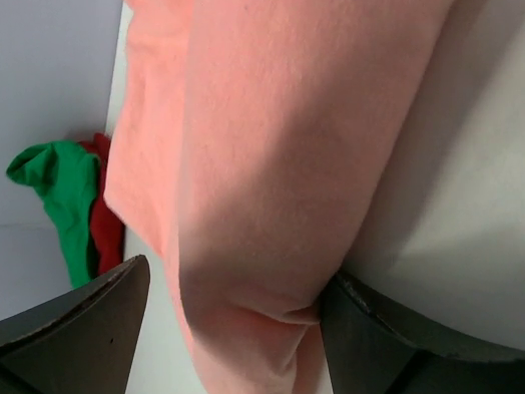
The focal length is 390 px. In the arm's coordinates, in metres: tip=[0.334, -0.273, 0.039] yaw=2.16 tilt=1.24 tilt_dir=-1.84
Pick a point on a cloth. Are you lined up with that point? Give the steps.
Cloth: pixel (272, 85)
Where the gripper would land if lowered straight down: (299, 258)
Gap right in the image ≈ 0.044 m (measured in the arm's xy plane; from this camera angle, the point appears left of the landing spot)
Gap up in the image ≈ 0.056 m
Image right, in the arm's axes = (cos(yaw), sin(yaw)) = (cos(2.16), sin(2.16)) = (-0.556, 0.831)
Image up, in the arm's axes = (-sin(yaw), cos(yaw)) = (-0.831, -0.556)
Move = gap right × image right + gap up × image up = 0.044 × (-0.556, 0.831) + 0.056 × (-0.831, -0.556) = (-0.071, 0.005) m
New position = tip + move = (0.334, -0.273) + (-0.071, 0.005) = (0.263, -0.268) m
Length of the move = √((-0.071)² + 0.005²) = 0.071 m
Lined up (within 0.02 m)? 0.071 ≥ 0.02, so no
